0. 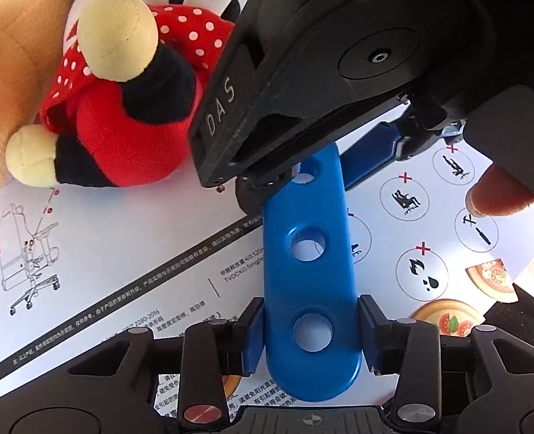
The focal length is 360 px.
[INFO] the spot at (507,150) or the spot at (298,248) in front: The spot at (507,150).
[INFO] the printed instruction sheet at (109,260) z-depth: 7.3 in.
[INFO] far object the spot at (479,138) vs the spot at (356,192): The spot at (356,192).
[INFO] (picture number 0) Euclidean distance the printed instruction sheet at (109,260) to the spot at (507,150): 7.4 in.
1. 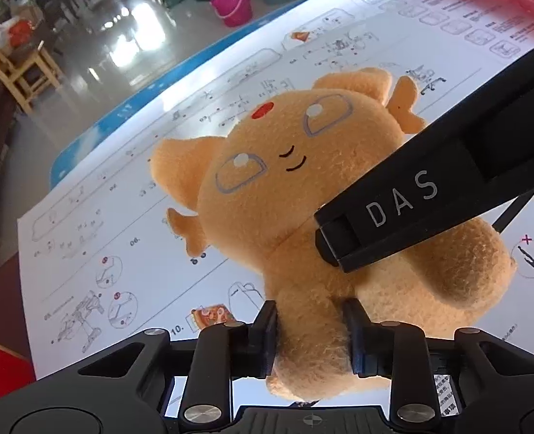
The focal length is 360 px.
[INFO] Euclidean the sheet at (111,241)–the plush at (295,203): 11.3 in.
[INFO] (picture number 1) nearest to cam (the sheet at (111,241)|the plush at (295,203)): The plush.
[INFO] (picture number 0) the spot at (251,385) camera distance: 6.0 in.
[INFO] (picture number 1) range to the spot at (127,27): 96.8 in.
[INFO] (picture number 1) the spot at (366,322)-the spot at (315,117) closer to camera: The spot at (366,322).
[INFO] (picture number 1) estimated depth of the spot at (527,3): 13.8 in.
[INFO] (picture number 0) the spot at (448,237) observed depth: 7.3 in.
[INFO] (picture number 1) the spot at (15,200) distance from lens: 58.0 in.
